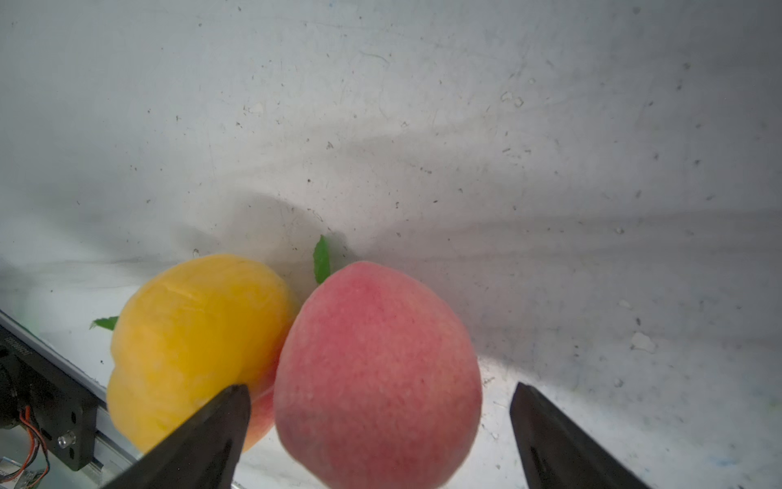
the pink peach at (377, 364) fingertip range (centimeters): 2.7
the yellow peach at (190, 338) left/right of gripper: left
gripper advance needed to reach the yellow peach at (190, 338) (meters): 0.008
